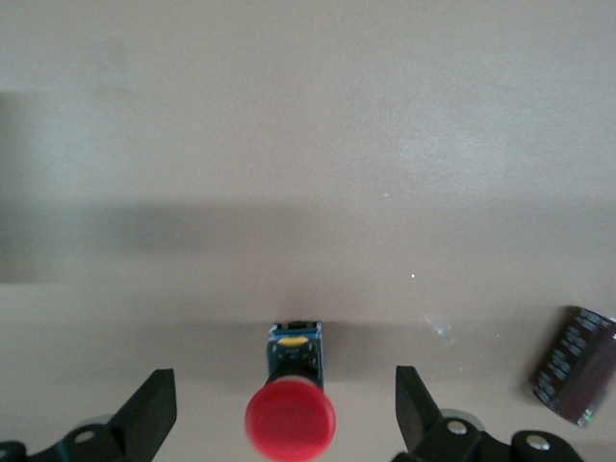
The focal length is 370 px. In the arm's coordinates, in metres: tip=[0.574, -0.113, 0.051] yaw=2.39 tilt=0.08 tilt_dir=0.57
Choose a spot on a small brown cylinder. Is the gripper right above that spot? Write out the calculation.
Small brown cylinder: at (577, 368)
Where the gripper would land: (293, 340)
Offset right in the image ≈ 0.163 m
Offset up in the image ≈ -0.026 m
Image right, in the arm's axes = (cos(yaw), sin(yaw)) = (cos(2.39), sin(2.39)) = (-0.731, 0.683)
Image up, in the arm's axes = (-sin(yaw), cos(yaw)) = (-0.683, -0.731)
Move = offset right × image right + offset up × image up = 0.163 × (-0.731, 0.683) + (-0.026) × (-0.683, -0.731) = (-0.101, 0.130) m
Goal = tip + move = (0.574, -0.113) + (-0.101, 0.130) = (0.473, 0.017) m
Distance to move = √((-0.101)² + 0.130²) = 0.165 m
Lined up (within 0.02 m)? 0.165 ≥ 0.02, so no
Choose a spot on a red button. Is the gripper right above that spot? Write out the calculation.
Red button: at (290, 420)
Where the gripper would land: (293, 340)
Offset right in the image ≈ 0.001 m
Offset up in the image ≈ -0.019 m
Image right, in the arm's axes = (cos(yaw), sin(yaw)) = (cos(2.39), sin(2.39)) = (-0.731, 0.683)
Image up, in the arm's axes = (-sin(yaw), cos(yaw)) = (-0.683, -0.731)
Move = offset right × image right + offset up × image up = 0.001 × (-0.731, 0.683) + (-0.019) × (-0.683, -0.731) = (0.012, 0.015) m
Goal = tip + move = (0.574, -0.113) + (0.012, 0.015) = (0.586, -0.098) m
Distance to move = √(0.012² + 0.015²) = 0.019 m
Lined up (within 0.02 m)? 0.019 < 0.02, so yes
